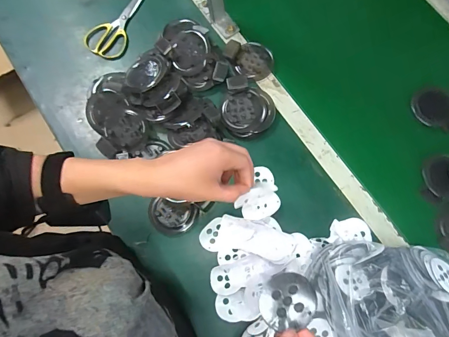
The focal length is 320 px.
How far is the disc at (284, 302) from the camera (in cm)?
34.4
